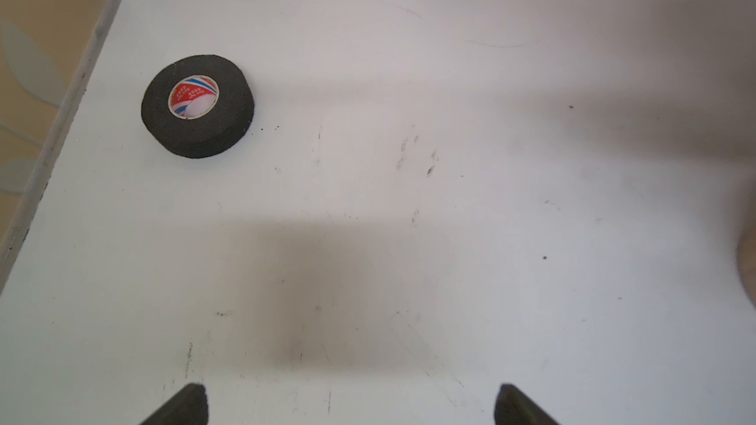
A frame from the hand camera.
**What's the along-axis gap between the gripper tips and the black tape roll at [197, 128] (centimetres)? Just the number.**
18.3

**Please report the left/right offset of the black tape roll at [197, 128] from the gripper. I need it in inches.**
4.9 to the left

